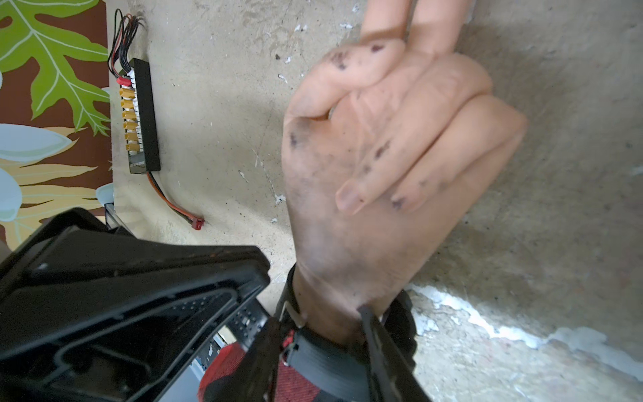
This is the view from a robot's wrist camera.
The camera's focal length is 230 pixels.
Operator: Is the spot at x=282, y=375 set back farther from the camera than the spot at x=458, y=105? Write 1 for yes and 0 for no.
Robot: 1
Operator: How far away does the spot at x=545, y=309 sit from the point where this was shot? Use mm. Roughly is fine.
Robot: The spot at x=545, y=309 has a depth from the camera of 101 millimeters.
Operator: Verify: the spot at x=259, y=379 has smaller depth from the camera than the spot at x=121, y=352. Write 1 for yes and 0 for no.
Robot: 1
